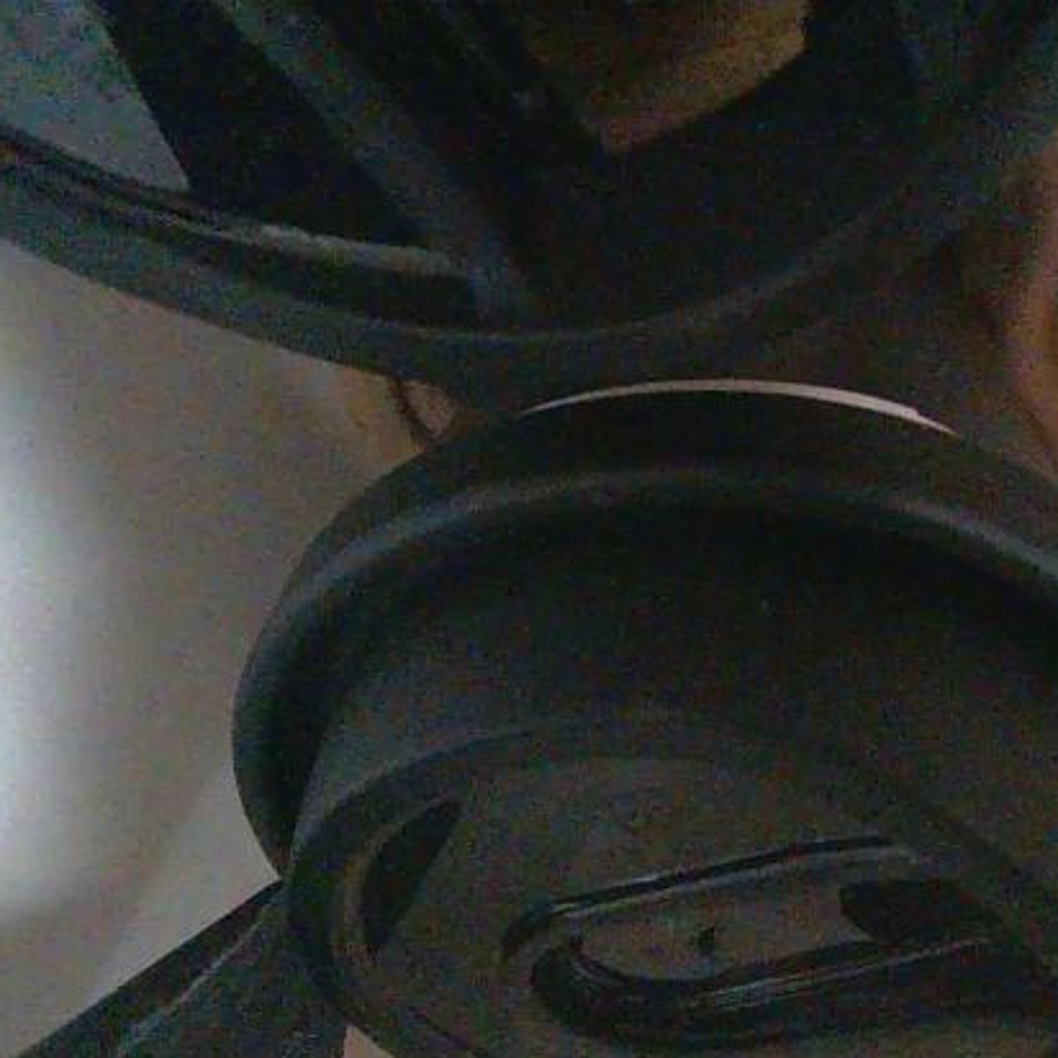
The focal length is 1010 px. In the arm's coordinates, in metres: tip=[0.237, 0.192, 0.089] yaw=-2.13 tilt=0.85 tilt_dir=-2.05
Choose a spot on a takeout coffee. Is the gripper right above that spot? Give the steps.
Takeout coffee: pixel (722, 805)
Spot straight below the gripper: (691, 928)
Offset right in the image ≈ -0.006 m (measured in the arm's xy plane; from this camera angle, the point appears right of the landing spot)
Offset up in the image ≈ 0.020 m
Image right, in the arm's axes = (cos(yaw), sin(yaw)) = (cos(-2.13), sin(-2.13)) = (-0.531, -0.848)
Image up, in the arm's axes = (-sin(yaw), cos(yaw)) = (0.848, -0.531)
Move = offset right × image right + offset up × image up = -0.006 × (-0.531, -0.848) + 0.020 × (0.848, -0.531) = (0.020, -0.006) m
Goal = tip + move = (0.237, 0.192) + (0.020, -0.006) = (0.257, 0.186) m
Length of the move = √(0.020² + (-0.006)²) = 0.021 m
Lined up (within 0.02 m)? 0.021 ≥ 0.02, so no
